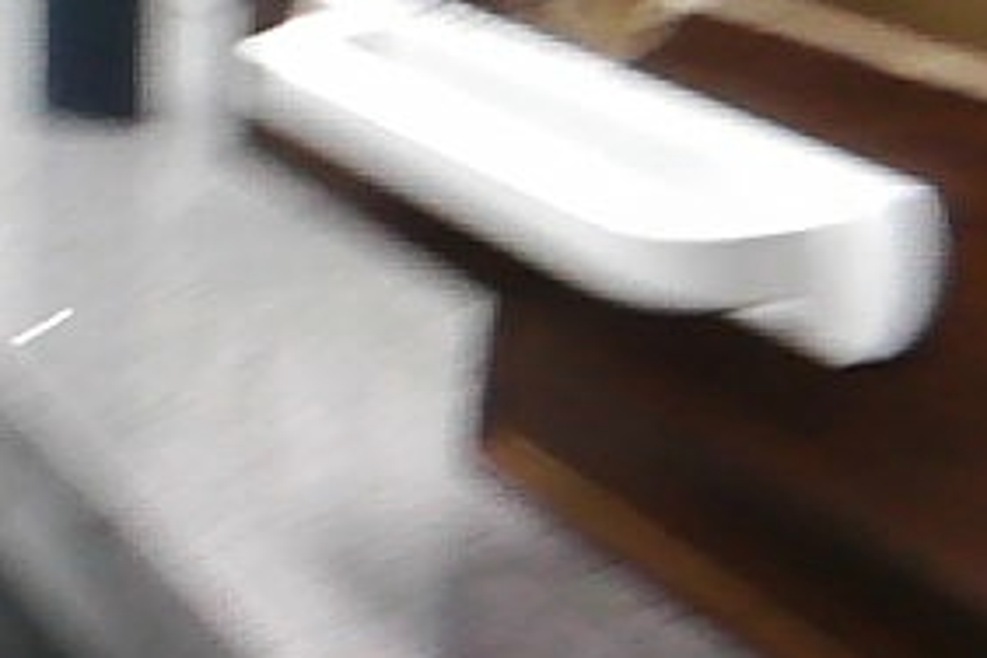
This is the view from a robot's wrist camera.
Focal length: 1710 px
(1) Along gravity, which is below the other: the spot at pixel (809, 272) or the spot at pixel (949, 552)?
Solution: The spot at pixel (949, 552)
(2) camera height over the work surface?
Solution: 9.5 inches
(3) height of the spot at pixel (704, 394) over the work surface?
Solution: 4.9 inches
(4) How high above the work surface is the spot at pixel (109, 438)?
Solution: 0.0 inches
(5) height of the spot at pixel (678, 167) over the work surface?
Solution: 6.5 inches
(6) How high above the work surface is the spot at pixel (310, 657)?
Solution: 0.0 inches
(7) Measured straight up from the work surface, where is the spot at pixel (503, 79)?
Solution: 6.6 inches
